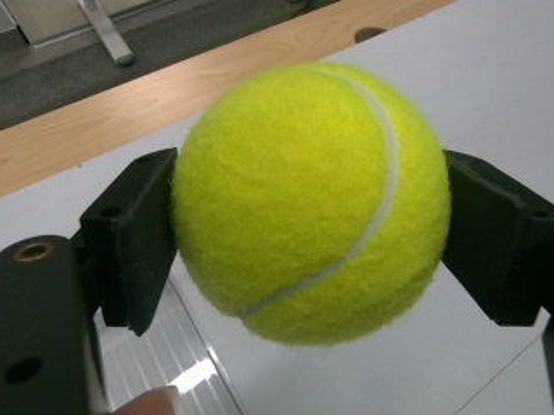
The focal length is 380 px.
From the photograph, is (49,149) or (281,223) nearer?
(281,223)

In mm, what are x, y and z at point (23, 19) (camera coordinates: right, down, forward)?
(-959, -711, 1407)

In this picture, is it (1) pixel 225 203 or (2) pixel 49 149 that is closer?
(1) pixel 225 203

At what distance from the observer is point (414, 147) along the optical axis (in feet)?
0.28

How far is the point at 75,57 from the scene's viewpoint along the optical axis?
1.42 meters

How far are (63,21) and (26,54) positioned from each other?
197 mm

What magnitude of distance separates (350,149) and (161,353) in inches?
7.87

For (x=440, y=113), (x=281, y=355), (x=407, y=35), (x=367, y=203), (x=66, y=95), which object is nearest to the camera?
(x=367, y=203)

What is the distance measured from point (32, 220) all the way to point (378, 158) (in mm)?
288

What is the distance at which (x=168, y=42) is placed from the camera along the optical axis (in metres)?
1.50

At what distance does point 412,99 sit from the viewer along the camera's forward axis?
35.4cm

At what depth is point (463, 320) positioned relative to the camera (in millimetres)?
243

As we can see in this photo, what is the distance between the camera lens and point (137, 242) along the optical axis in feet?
0.26

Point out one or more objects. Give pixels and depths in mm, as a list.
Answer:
- fuzzy ball [312,203]: 77 mm

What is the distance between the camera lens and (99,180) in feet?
0.98

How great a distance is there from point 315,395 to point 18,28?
5.719 ft

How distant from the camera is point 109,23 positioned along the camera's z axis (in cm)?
148.1

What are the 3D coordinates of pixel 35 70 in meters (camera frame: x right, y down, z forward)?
(-0.894, -0.510, 1.379)
